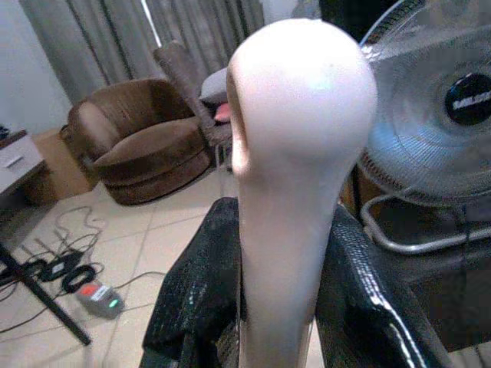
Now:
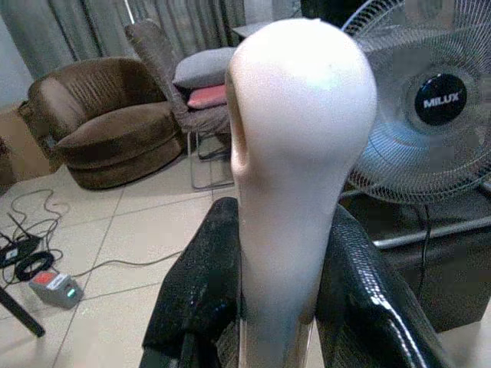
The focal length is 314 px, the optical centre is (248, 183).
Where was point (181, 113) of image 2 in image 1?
[209, 128]
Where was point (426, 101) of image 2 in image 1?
[456, 102]
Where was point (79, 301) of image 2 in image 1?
[120, 312]
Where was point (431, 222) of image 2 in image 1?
[470, 225]
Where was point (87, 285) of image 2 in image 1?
[128, 296]
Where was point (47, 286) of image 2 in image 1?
[92, 297]
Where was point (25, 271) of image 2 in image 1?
[71, 283]
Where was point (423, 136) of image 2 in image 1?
[456, 136]
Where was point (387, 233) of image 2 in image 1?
[424, 237]
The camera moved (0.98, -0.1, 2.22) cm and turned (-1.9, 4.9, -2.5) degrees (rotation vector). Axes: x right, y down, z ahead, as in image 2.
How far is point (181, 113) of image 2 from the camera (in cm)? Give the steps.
Match in image 1: (209, 128)
Lens distortion: small
Without the rotation = (209, 128) rotated by (1.9, -4.9, 2.5) degrees = (184, 114)
Disparity in x = 184 - 181 = 3 px, too small to triangulate
Estimated depth: about 148.4 cm
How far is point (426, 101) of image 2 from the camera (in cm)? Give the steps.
Match in image 1: (456, 102)
Lens distortion: small
Without the rotation = (456, 102) rotated by (1.9, -4.9, 2.5) degrees = (424, 103)
Disparity in x = 424 - 426 = -2 px, too small to triangulate
Estimated depth: about 63.1 cm
